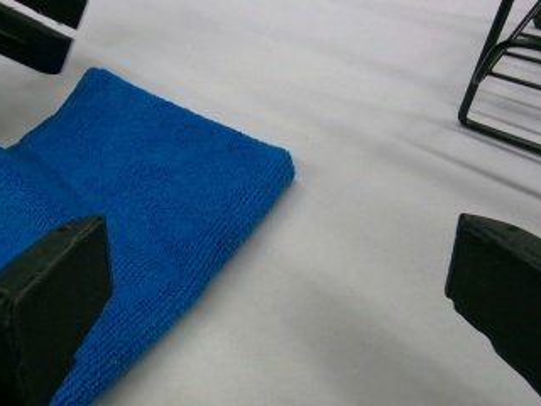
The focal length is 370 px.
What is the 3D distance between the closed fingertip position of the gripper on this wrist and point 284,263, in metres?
0.055

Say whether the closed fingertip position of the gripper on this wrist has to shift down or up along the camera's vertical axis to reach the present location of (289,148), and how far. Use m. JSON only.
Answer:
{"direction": "up", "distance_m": 0.037}

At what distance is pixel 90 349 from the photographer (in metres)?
0.124

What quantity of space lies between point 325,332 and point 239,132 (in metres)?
0.107

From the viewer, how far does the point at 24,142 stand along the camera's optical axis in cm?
20.7

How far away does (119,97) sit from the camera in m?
0.218

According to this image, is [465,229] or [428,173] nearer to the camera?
[465,229]

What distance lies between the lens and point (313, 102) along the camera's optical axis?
0.223 meters

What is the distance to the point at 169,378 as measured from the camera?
0.139 m

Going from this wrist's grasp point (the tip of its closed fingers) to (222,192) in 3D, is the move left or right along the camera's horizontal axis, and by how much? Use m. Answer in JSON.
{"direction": "left", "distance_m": 0.024}

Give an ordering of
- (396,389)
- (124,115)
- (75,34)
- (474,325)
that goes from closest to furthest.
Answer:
(474,325), (396,389), (124,115), (75,34)

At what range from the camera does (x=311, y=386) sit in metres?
0.134

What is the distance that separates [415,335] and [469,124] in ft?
0.389

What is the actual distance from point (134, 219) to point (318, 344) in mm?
99

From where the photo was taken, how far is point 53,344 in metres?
0.064

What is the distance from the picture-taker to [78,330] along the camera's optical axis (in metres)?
0.072

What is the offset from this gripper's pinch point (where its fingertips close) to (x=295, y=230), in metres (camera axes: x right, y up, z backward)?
(0.010, -0.007, -0.060)

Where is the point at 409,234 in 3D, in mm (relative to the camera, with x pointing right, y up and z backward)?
(61, -14, -167)

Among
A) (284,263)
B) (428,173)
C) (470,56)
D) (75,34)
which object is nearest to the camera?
(284,263)

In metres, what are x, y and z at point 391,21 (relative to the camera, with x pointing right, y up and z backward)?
(0.085, 0.129, -0.266)

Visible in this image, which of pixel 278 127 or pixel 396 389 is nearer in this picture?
pixel 396 389

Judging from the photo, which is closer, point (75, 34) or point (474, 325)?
point (474, 325)

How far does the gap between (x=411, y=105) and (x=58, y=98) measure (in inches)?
9.30

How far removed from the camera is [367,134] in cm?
20.4

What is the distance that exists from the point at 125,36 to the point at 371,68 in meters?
0.197

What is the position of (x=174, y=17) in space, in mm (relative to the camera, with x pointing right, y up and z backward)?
(-80, 156, -302)

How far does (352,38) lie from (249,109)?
96mm
